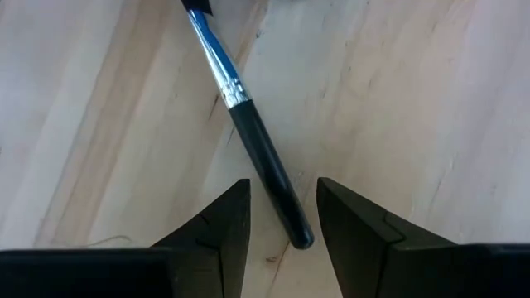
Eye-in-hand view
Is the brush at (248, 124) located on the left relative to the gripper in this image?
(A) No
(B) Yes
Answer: B
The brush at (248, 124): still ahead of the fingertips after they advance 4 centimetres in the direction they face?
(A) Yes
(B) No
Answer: B
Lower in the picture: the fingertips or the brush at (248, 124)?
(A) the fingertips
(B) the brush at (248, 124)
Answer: A
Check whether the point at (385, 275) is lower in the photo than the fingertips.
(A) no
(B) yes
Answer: B
